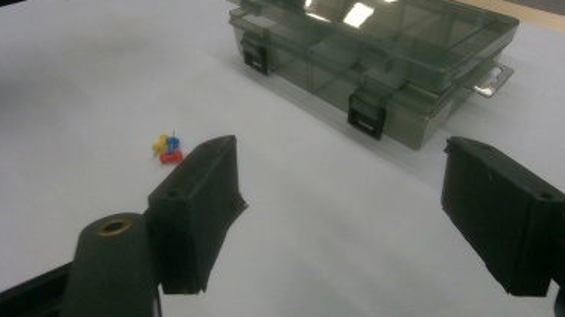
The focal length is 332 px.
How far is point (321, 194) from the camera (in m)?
0.202
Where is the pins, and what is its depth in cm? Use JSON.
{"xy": [166, 148], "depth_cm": 22.5}
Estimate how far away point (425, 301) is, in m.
0.158
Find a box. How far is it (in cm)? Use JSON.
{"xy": [374, 47], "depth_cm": 21.1}
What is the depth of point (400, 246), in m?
0.178
